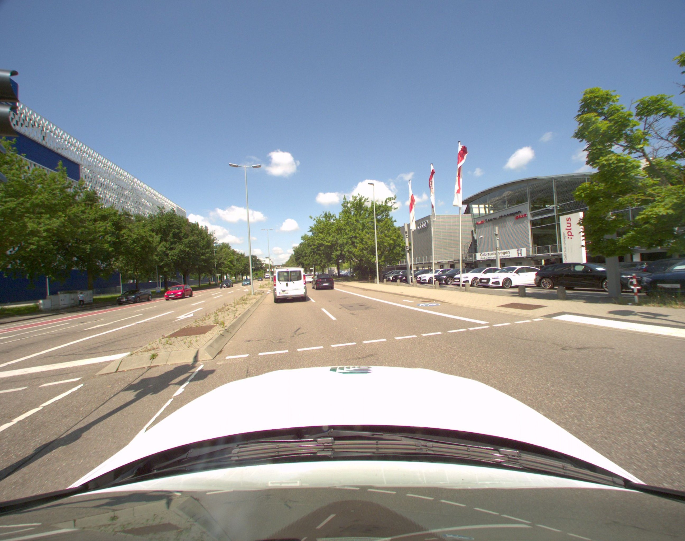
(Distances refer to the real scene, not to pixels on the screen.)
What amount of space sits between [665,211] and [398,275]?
22918 millimetres

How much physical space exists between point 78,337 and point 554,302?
16.2 m

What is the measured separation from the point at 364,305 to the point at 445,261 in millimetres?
44333

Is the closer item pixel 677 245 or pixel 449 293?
pixel 677 245

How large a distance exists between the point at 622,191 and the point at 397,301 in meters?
8.77

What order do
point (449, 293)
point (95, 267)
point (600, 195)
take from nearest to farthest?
1. point (600, 195)
2. point (449, 293)
3. point (95, 267)

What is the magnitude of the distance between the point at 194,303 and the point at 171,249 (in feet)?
123

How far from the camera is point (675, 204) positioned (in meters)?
6.38

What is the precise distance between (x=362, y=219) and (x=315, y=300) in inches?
794

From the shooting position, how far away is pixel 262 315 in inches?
401

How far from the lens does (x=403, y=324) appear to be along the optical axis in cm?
716

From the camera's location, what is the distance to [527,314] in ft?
25.0

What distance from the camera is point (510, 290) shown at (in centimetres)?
1359

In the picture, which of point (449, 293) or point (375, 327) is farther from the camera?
point (449, 293)

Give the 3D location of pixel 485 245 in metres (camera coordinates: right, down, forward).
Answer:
(20.21, -3.42, 37.37)

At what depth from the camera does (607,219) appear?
8.22 metres

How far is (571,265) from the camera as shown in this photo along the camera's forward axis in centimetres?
1335

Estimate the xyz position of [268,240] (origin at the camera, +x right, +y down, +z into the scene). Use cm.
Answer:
(-1506, -536, 4871)

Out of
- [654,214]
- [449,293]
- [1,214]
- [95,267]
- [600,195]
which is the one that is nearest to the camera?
[654,214]

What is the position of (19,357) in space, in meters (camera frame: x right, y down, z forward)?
(-8.18, 2.18, 6.39)

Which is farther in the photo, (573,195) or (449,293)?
(449,293)

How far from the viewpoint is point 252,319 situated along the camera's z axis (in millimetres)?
9213

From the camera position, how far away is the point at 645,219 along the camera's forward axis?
663 centimetres
